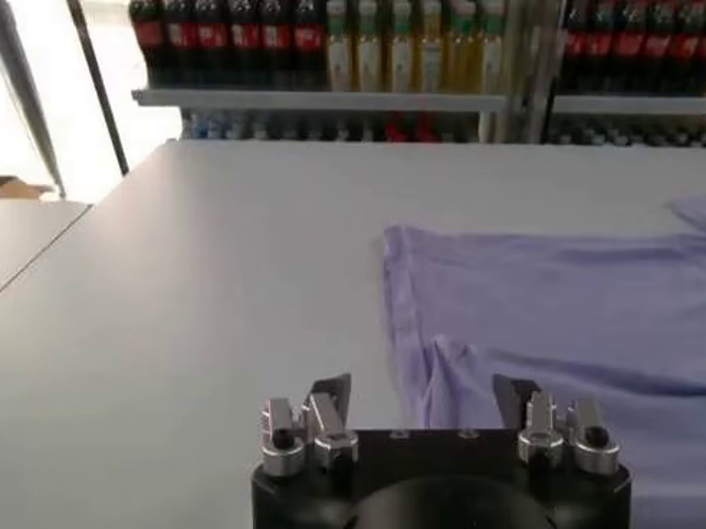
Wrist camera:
Looking at this photo, is point (498, 324) or point (328, 219) farther from where the picture was taken? Point (328, 219).
Looking at this photo, is point (321, 358) or point (75, 237) farther from where the picture was taken? Point (75, 237).
Looking at this photo, is point (196, 81) or point (5, 153) farther from where the picture was taken? Point (5, 153).
How far is point (493, 322) from me, looking through this camera? Around 14.1 inches.
Measure point (498, 324) to point (75, 237), straight line. Around 15.7 inches.
